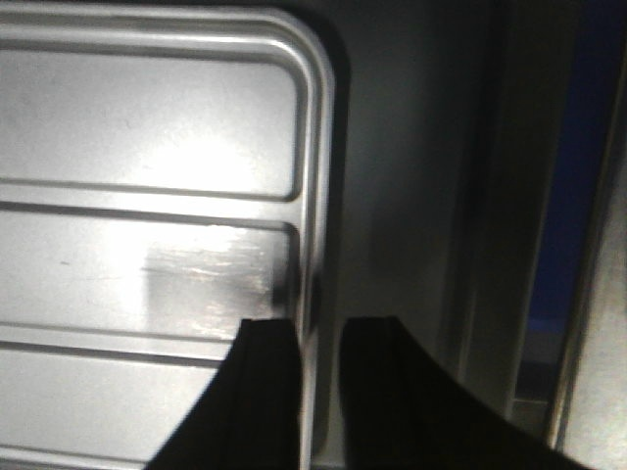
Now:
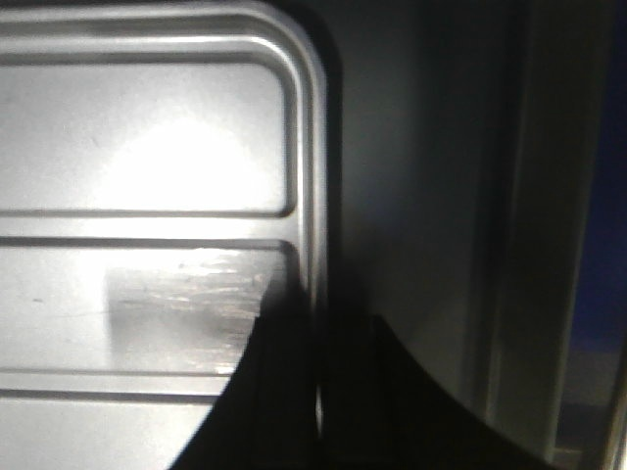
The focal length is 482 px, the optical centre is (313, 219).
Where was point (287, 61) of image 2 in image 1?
[301, 63]
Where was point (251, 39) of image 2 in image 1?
[271, 43]
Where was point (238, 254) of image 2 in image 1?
[246, 232]
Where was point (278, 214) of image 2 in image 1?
[284, 199]
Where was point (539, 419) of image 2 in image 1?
[503, 383]
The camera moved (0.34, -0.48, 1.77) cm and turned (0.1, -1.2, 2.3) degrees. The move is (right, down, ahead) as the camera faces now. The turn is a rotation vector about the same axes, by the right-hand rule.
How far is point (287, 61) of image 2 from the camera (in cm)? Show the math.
Same point in image 1: (301, 63)
Lens distortion: small
With the camera's turn undone = (301, 63) rotated by (-0.1, 1.2, -2.3) degrees = (305, 64)
Disparity in x = 305 − 287 = 18 px
Pixels from centre = 305 − 313 = -8 px
Depth = (focal length × move right − pixels from centre × move ahead) / disparity = (482 × 0.34 − (-8) × 1.77) / 18 = (163.88 − (-14.16)) / 18 = 178.04 / 18 = 9.9 cm
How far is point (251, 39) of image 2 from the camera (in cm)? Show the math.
Same point in image 1: (271, 43)
Lens distortion: small
With the camera's turn undone = (271, 43) rotated by (-0.1, 1.2, -2.3) degrees = (274, 46)
Disparity in x = 274 − 251 = 23 px
Pixels from centre = 274 − 313 = -39 px
Depth = (focal length × move right − pixels from centre × move ahead) / disparity = (482 × 0.34 − (-39) × 1.77) / 23 = (163.88 − (-69.03)) / 23 = 232.91 / 23 = 10.1 cm
